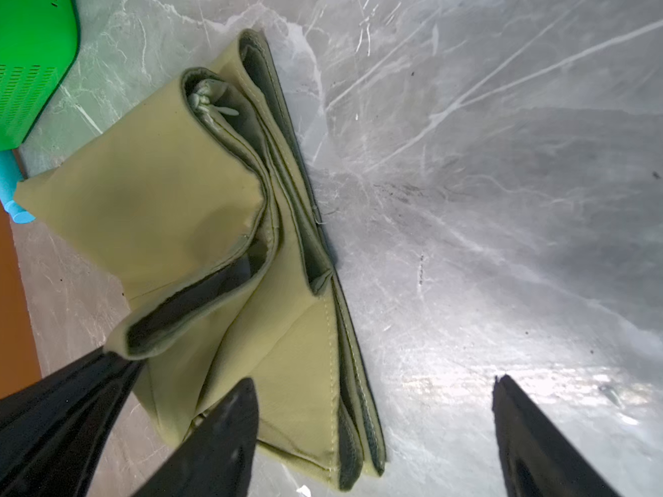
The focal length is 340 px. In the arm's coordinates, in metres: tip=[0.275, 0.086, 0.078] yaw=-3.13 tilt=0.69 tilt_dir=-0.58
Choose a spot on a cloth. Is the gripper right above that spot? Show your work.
Cloth: at (181, 200)
Spot straight below the gripper: (456, 310)
Error right in the image ≈ -0.147 m
Error up in the image ≈ 0.041 m
Image right, in the arm's axes = (cos(yaw), sin(yaw)) = (cos(-3.13), sin(-3.13)) = (-1.000, -0.012)
Image up, in the arm's axes = (-sin(yaw), cos(yaw)) = (0.012, -1.000)
Move = error right · image right + error up · image up = -0.147 · (-1.000, -0.012) + 0.041 · (0.012, -1.000) = (0.147, -0.039) m
New position = tip + move = (0.275, 0.086) + (0.147, -0.039) = (0.422, 0.047) m
Length of the move = √(0.147² + (-0.039)²) = 0.152 m
Lined up (within 0.02 m)? 0.152 ≥ 0.02, so no
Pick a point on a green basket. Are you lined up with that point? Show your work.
Green basket: at (0, 0)
Spot straight below the gripper: (456, 310)
Error right in the image ≈ -0.381 m
Error up in the image ≈ 0.189 m
Image right, in the arm's axes = (cos(yaw), sin(yaw)) = (cos(-3.13), sin(-3.13)) = (-1.000, -0.012)
Image up, in the arm's axes = (-sin(yaw), cos(yaw)) = (0.012, -1.000)
Move = error right · image right + error up · image up = -0.381 · (-1.000, -0.012) + 0.189 · (0.012, -1.000) = (0.383, -0.184) m
New position = tip + move = (0.275, 0.086) + (0.383, -0.184) = (0.658, -0.098) m
Length of the move = √(0.383² + (-0.184)²) = 0.425 m
Lined up (within 0.02 m)? 0.425 ≥ 0.02, so no
